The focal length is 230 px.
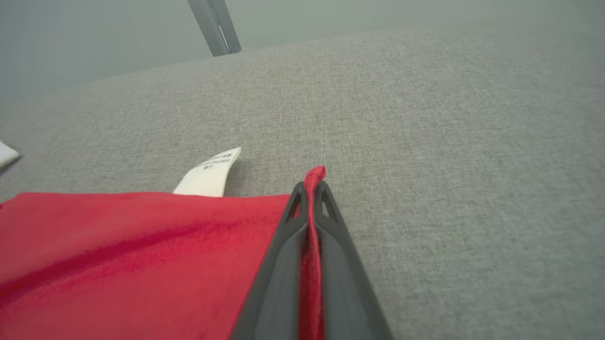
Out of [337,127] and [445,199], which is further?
[337,127]

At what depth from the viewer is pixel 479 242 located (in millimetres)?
92

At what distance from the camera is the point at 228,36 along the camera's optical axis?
0.504m

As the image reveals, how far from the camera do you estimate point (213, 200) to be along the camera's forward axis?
0.114 meters

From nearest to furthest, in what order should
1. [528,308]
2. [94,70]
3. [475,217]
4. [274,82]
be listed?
1. [528,308]
2. [475,217]
3. [274,82]
4. [94,70]

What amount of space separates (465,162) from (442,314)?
2.91 inches

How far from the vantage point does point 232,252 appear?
0.100 m

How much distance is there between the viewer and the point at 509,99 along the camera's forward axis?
143 mm

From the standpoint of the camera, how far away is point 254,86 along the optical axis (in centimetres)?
18.8

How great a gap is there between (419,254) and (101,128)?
0.236 m

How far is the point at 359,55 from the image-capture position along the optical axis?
0.201 metres

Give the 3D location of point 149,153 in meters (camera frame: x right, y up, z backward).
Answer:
(-0.100, 0.010, -0.152)

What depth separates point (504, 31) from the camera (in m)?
0.204

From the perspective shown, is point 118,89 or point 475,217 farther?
point 118,89

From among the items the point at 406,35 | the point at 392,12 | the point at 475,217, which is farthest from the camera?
the point at 392,12

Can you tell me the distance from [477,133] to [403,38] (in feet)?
0.434

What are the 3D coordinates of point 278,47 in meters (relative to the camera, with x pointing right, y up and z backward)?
(-0.024, 0.125, -0.237)

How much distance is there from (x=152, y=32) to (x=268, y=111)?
1.655ft

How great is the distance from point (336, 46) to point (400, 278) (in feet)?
0.673

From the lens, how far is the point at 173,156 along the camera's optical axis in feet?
0.482

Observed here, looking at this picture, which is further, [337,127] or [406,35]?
[406,35]

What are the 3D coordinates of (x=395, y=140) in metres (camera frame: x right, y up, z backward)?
(0.053, 0.016, -0.132)

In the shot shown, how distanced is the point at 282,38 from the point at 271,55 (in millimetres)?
330
